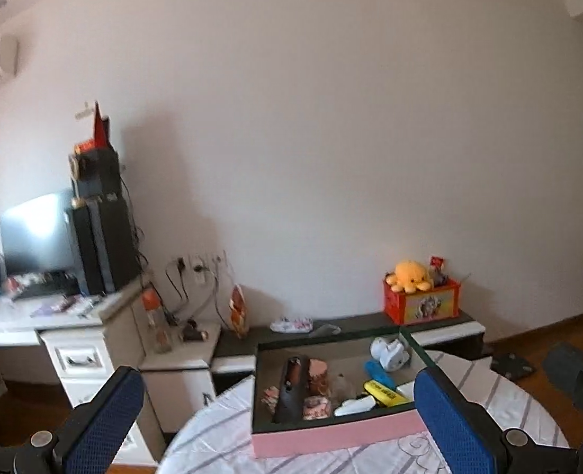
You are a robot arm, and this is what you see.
> How far off is the surface at (429, 283) from whoever took this picture (feet)? A rough figure will do. Number only.
4
> Depth of the surface at (263, 196) from the viewer (feet)? A rough figure will do. Number only.
5
> How far is the surface at (462, 203) from me, looking through this camera (feet)? A rough figure will do. Number only.
5
> What distance separates the surface at (84, 68) from the camera (feet)? A rough figure will do. Number only.
4
> Depth reading at the surface at (194, 50) (feet)? A rough figure will do. Number only.
4
